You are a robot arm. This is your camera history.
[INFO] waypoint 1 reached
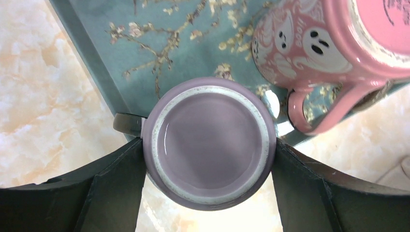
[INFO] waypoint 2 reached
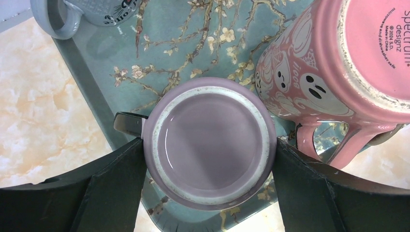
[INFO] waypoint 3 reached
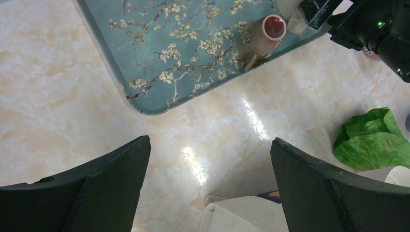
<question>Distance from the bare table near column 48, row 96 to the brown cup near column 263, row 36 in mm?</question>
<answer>370 millimeters</answer>
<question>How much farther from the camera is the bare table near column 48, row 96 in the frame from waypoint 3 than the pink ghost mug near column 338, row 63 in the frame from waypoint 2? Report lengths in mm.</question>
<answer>254 millimeters</answer>
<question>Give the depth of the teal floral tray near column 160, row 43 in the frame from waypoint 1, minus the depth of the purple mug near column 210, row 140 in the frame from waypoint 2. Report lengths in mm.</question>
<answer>83 millimeters</answer>
